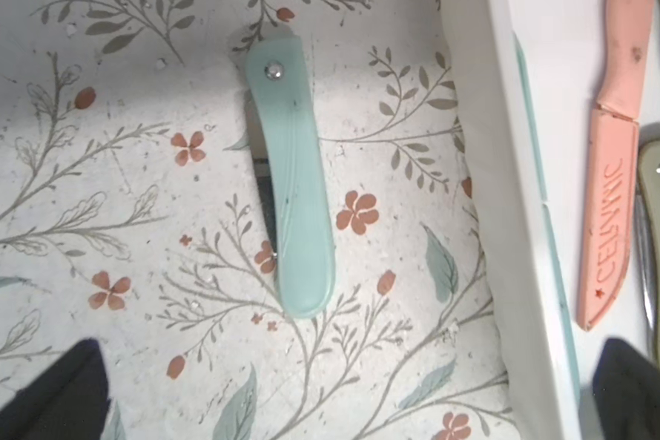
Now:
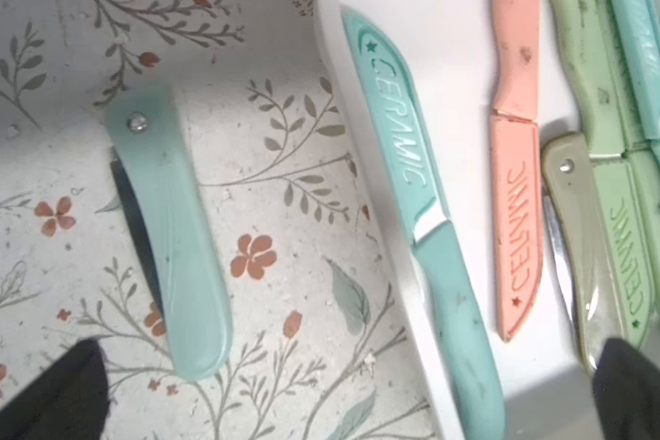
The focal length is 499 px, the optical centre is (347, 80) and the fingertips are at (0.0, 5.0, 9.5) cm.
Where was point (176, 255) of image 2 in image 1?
[295, 198]
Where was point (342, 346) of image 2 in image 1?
[429, 310]
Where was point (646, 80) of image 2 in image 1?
out of view
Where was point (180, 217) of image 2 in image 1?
[302, 163]
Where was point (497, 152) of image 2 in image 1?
[597, 145]
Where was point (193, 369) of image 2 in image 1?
[298, 308]
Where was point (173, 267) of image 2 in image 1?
[291, 209]
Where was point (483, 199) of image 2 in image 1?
[578, 189]
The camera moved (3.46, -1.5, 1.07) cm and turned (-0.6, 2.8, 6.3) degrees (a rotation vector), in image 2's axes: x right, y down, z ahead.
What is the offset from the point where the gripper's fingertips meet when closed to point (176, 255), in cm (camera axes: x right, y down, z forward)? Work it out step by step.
Same point in image 1: (295, 198)
Lens distortion: small
With the camera's turn undone = (295, 198) rotated by (0.6, -2.8, -6.3) degrees = (283, 200)
Disparity in x = 283 - 176 = 107 px
Pixels from centre = 283 - 347 = -64 px
Depth = (focal length × move right - pixels from centre × move ahead) / disparity = (499 × 3.46 - (-64) × 1.07) / 107 = (1726.54 - (-68.48)) / 107 = 1795.02 / 107 = 16.8 cm
Right of the camera ≈ -5.8 cm
Down from the camera ≈ 5.5 cm
From the fingertips = (right, down, depth) - fingertips = (-5.8, 5.5, 16.8) - (0.0, 5.0, 9.5) = (-5.8, 0.5, 7.3) cm
Between the fingers? no
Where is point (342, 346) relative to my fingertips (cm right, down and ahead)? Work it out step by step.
Same point in image 1: (429, 310)
Lens distortion: small
With the camera's turn undone = (429, 310) rotated by (0.6, -2.8, -6.3) degrees = (428, 293)
Disparity in x = 428 - 342 = 86 px
Pixels from centre = 428 - 347 = 81 px
Depth = (focal length × move right - pixels from centre × move ahead) / disparity = (499 × 3.46 - 81 × 1.07) / 86 = (1726.54 - 86.67) / 86 = 1639.87 / 86 = 19.1 cm
Right of the camera ≈ -0.2 cm
Down from the camera ≈ 9.5 cm
From the fingertips = (right, down, depth) - fingertips = (-0.2, 9.5, 19.1) - (0.0, 5.0, 9.5) = (-0.2, 4.5, 9.6) cm
Between the fingers? no
